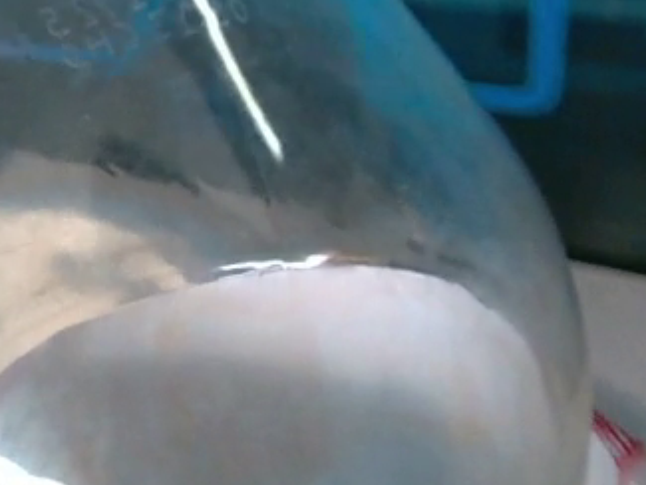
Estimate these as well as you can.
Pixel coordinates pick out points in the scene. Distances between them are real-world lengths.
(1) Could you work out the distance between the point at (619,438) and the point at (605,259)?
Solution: It comes to 177 millimeters.
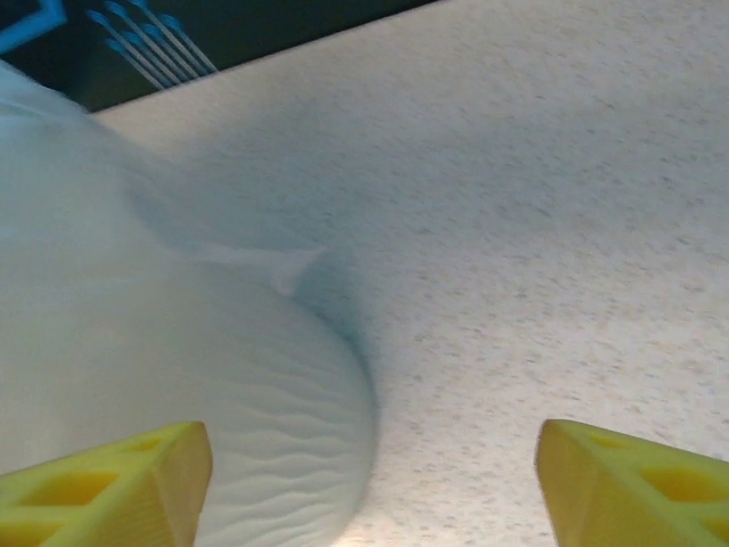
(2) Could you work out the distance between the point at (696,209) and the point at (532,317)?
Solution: It comes to 134 millimeters.
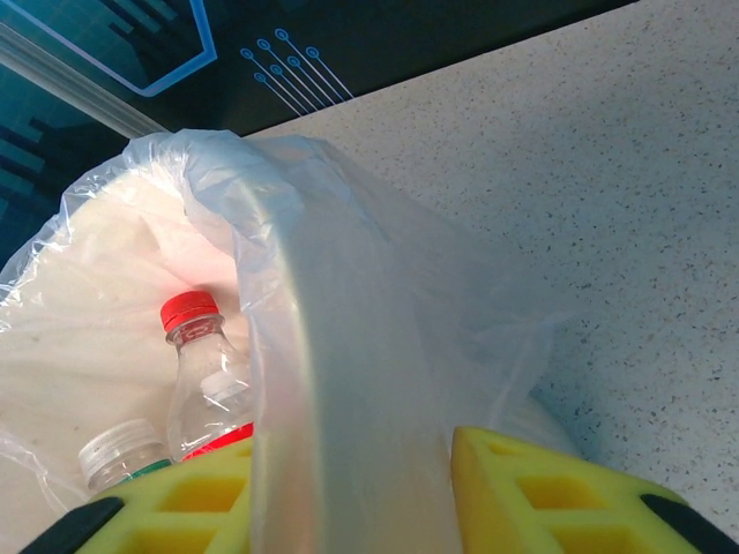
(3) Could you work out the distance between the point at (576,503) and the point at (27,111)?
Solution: It comes to 917 millimeters.
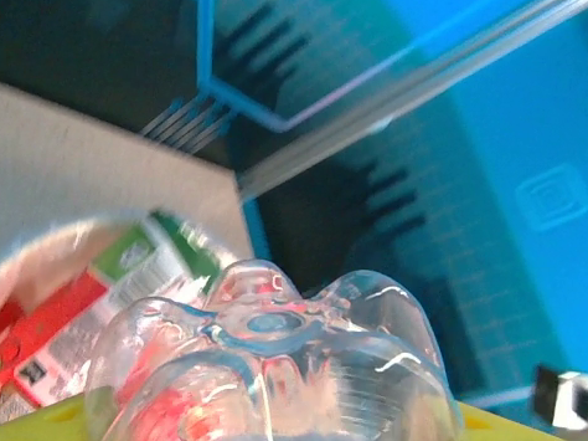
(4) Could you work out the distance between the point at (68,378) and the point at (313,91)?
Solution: It comes to 675 millimeters.
